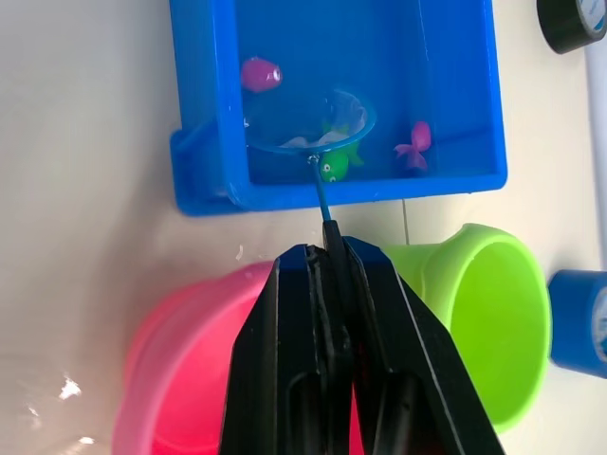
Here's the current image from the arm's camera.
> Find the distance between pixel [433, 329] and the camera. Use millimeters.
Roughly 63 mm
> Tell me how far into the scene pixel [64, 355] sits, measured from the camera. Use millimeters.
Roughly 178 mm
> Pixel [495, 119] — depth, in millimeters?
Roughly 248 mm
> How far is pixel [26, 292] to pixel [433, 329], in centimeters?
Roughly 18.6 cm
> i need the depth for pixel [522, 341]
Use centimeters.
Roughly 23.8 cm
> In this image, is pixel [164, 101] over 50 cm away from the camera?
No
